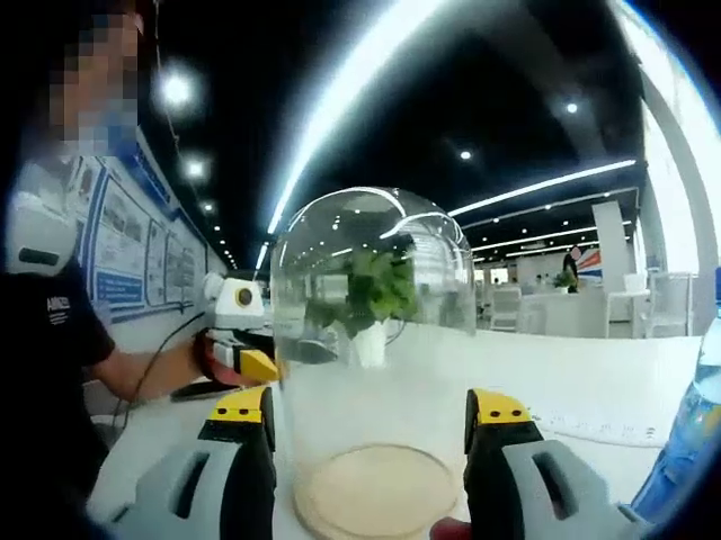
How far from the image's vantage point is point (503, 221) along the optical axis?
4.612 m

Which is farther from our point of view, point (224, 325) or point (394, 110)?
point (394, 110)

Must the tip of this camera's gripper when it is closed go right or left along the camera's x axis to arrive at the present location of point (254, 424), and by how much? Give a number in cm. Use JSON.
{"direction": "left", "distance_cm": 5.6}

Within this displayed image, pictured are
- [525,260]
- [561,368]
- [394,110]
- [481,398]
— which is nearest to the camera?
[481,398]

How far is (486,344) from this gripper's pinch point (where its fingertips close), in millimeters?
762

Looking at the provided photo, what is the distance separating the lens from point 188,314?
11.105 ft

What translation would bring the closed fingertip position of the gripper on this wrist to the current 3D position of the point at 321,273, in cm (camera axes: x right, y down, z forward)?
(-3.8, -5.7, 0.2)

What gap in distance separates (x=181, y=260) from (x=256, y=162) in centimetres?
222.1

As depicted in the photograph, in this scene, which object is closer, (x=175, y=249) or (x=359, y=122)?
(x=359, y=122)

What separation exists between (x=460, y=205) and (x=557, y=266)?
2748mm

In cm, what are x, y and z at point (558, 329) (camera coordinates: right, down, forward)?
(80.1, 21.9, 76.9)

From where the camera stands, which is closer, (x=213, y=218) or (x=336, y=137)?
(x=336, y=137)

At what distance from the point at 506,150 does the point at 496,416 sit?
3.567 meters

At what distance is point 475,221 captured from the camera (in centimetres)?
480.7

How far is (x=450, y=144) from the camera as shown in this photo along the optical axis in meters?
2.633

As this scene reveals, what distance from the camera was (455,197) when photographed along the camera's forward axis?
3.908m

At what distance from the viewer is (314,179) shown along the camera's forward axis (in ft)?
11.157

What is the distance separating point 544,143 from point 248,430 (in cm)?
373.3

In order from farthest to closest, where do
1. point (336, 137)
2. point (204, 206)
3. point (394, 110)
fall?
point (204, 206), point (336, 137), point (394, 110)

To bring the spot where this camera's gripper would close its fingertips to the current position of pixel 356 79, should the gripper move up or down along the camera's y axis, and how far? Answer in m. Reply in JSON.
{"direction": "up", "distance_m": 1.933}

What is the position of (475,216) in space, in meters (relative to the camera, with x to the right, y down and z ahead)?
(2.243, -1.309, 4.620)

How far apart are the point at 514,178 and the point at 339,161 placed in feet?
9.093

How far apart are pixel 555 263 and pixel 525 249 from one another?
875mm

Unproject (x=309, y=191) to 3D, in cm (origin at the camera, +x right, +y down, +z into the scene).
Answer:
(-103.1, -144.7, 372.6)

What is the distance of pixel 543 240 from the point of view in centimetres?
455.1

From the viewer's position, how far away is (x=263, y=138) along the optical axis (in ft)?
7.639

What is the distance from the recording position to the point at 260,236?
503.2 cm
